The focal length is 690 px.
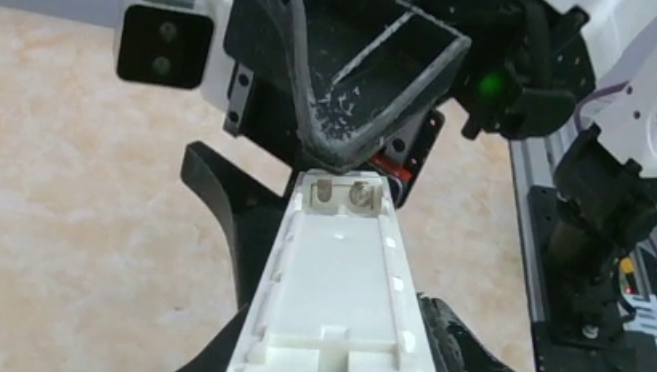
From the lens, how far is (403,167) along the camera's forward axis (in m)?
0.290

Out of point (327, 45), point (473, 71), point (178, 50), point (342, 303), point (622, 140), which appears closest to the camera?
point (342, 303)

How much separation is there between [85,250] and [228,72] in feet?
1.064

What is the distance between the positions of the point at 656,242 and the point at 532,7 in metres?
0.441

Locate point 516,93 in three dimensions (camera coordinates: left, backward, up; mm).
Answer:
(-98, -361, 48)

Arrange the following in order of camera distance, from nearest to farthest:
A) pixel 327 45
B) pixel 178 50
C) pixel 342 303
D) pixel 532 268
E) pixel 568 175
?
pixel 342 303, pixel 327 45, pixel 178 50, pixel 568 175, pixel 532 268

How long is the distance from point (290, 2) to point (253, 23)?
0.045m

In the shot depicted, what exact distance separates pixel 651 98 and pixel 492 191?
0.232 m

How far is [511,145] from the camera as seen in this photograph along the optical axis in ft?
2.606

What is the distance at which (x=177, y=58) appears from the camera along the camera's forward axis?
33.0 centimetres

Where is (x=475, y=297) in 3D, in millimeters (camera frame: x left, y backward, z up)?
(-133, -621, -101)

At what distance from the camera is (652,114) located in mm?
523

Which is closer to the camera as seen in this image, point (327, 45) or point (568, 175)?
point (327, 45)

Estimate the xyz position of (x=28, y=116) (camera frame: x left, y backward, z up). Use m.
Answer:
(0.299, -0.700, 0.069)

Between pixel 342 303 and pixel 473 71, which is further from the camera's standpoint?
pixel 473 71

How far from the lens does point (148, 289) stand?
1.872 feet

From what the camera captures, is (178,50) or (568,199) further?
(568,199)

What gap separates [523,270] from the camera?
0.656 m

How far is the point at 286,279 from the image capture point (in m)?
0.128

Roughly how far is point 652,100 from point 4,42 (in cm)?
66.5

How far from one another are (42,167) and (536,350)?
1.568ft

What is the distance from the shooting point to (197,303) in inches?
22.35

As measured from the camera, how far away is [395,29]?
246 millimetres
